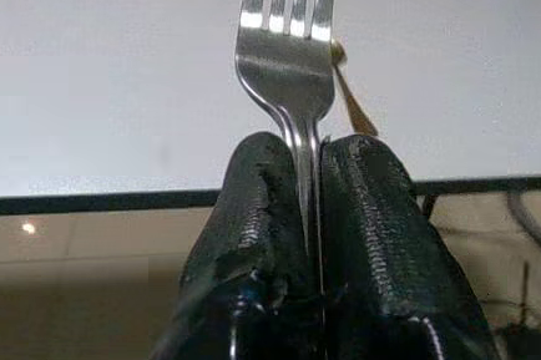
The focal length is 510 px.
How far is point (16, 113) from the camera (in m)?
0.385
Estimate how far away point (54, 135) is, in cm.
36.7
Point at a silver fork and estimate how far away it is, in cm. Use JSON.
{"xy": [283, 50], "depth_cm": 12.6}
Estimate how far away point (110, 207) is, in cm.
32.6
